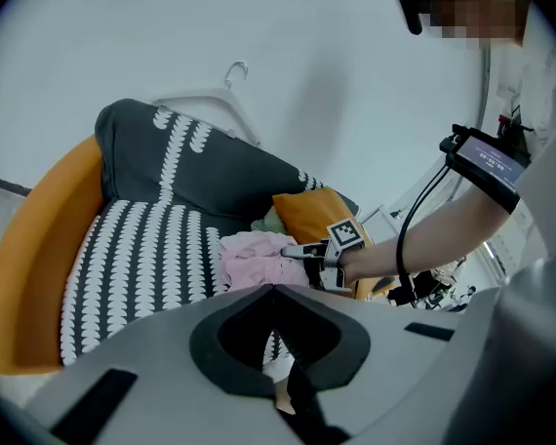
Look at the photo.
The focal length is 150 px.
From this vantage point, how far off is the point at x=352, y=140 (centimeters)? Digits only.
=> 62.7
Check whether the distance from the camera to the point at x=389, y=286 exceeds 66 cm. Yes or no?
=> yes
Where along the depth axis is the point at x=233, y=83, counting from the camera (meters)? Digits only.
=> 0.324
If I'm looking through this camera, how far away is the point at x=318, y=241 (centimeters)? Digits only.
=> 49.6
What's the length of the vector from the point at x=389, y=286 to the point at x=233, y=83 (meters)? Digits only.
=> 1.382
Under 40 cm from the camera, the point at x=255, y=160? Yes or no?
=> no
